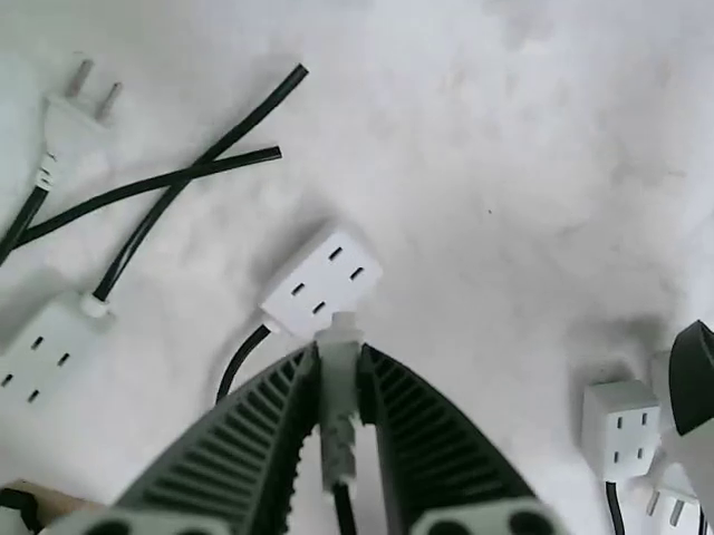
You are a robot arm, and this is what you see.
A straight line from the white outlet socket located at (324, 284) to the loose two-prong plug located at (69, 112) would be 123 mm long.
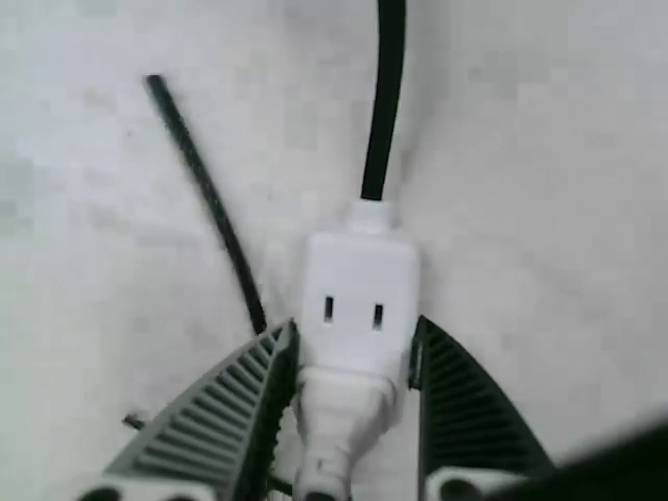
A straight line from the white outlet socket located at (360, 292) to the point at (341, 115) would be 48 mm long.
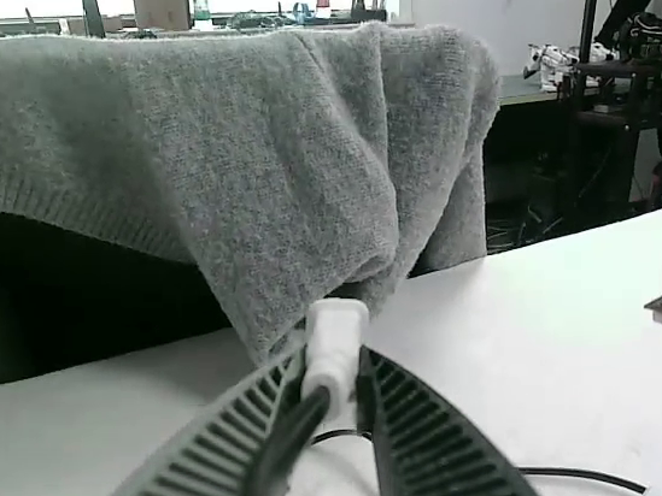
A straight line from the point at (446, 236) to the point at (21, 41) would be 387 mm long.
